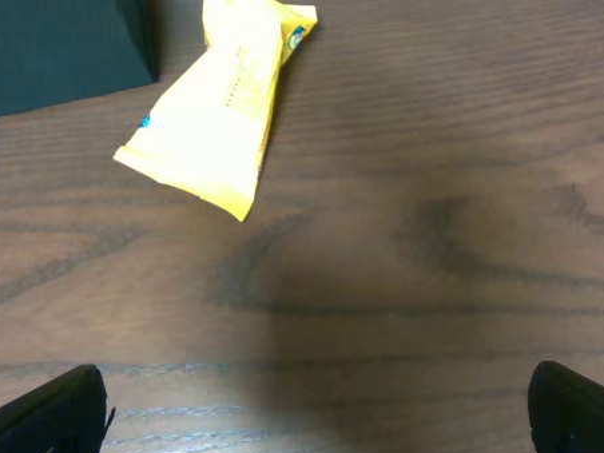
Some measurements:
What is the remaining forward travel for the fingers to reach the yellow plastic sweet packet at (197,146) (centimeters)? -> 13.1 cm
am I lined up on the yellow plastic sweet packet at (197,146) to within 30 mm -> No
